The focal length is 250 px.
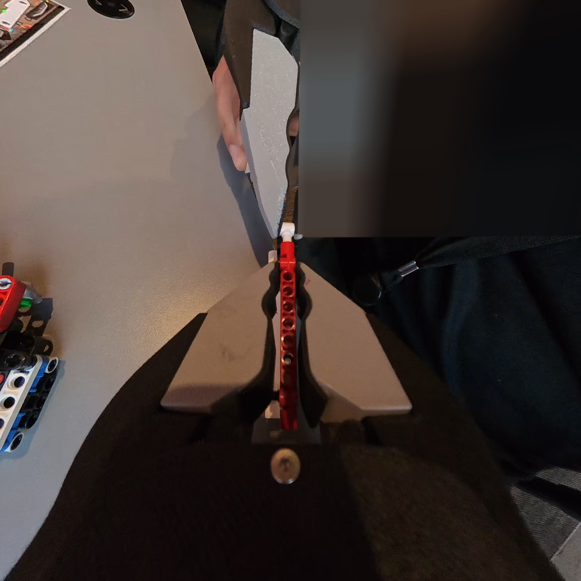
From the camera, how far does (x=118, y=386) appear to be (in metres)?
0.13

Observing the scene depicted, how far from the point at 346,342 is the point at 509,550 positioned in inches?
2.03

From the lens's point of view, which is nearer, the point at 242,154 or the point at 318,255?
the point at 242,154

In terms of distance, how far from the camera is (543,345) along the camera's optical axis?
0.532ft

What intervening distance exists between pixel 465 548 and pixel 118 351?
15.5cm

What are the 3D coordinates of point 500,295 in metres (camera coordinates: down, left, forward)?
(0.003, -0.143, 0.174)

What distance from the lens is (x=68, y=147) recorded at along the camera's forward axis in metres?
0.17

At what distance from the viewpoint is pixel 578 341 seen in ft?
0.49

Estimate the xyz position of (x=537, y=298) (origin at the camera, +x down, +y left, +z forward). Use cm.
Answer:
(0.5, -15.7, 16.3)

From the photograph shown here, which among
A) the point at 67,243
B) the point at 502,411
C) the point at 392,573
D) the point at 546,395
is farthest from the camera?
the point at 502,411

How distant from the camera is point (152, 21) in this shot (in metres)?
0.23

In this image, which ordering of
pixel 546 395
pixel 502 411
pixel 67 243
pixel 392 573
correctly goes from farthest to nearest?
pixel 502 411 > pixel 546 395 > pixel 67 243 > pixel 392 573

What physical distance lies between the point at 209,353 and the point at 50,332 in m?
0.11

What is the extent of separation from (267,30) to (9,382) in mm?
201

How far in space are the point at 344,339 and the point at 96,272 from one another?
0.483 ft

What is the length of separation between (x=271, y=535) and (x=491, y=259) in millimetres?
204

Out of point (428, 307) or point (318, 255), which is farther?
point (318, 255)

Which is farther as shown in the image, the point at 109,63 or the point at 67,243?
the point at 109,63

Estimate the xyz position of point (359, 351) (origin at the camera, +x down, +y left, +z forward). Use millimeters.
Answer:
(19, -22, 80)

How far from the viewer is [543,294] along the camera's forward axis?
6.29 inches

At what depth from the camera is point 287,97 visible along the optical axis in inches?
5.18

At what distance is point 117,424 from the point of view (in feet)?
0.20

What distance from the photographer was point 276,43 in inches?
5.09
